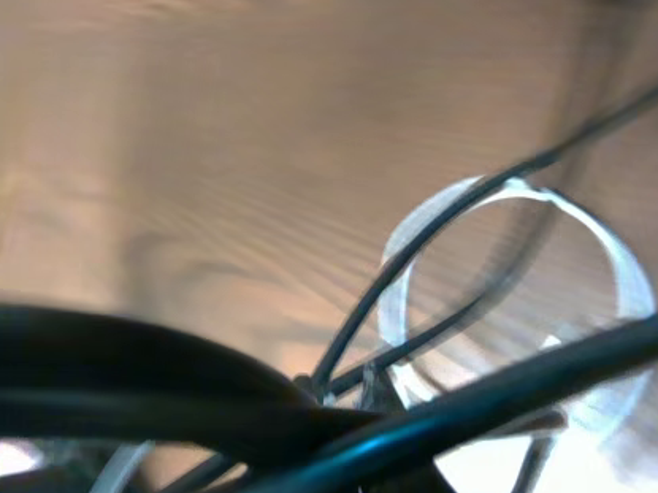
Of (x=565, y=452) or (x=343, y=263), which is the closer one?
(x=565, y=452)

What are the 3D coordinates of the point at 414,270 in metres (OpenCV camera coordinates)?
(0.041, 0.011, 0.248)

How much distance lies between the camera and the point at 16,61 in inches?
30.35

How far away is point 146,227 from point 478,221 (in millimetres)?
315

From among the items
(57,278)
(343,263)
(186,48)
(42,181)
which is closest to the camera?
(343,263)

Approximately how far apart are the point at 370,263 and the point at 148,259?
24.5 centimetres

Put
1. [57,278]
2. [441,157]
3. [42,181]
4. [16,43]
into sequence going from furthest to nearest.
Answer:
1. [16,43]
2. [42,181]
3. [57,278]
4. [441,157]

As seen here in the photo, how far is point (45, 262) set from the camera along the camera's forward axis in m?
0.628

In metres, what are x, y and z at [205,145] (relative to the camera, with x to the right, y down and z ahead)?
(-0.095, -0.078, 0.396)

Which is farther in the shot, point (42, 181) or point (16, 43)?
point (16, 43)

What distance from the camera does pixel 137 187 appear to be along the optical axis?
470 mm

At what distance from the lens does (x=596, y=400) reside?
18.5 cm

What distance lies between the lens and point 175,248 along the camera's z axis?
1.345 feet

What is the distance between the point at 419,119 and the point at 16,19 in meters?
0.767

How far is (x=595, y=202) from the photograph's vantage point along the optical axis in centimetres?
19.4

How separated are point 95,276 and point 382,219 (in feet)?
1.188

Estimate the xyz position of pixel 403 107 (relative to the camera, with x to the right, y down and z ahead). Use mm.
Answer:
(38, -72, 264)

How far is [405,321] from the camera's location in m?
0.248

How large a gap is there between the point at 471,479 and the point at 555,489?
35 millimetres

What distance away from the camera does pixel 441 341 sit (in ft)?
0.762

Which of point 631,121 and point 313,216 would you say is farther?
point 313,216

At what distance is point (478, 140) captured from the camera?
0.232m

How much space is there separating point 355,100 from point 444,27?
0.201ft
